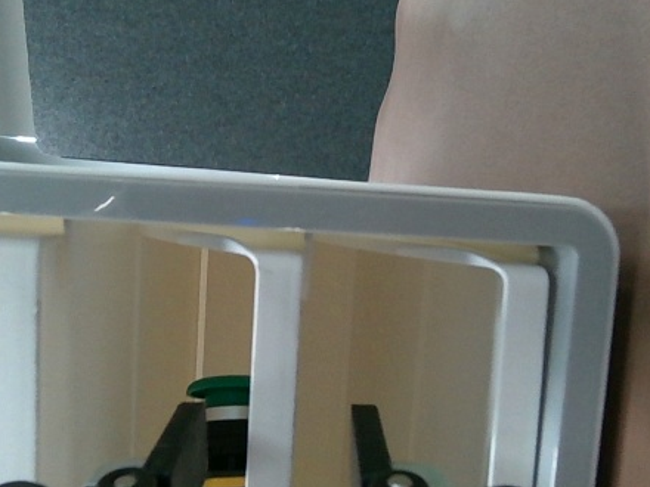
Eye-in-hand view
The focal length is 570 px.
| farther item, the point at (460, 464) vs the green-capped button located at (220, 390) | the green-capped button located at (220, 390) |
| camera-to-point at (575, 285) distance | 147 mm |
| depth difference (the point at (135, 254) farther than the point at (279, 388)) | 90 mm |
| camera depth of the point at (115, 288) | 211 mm |
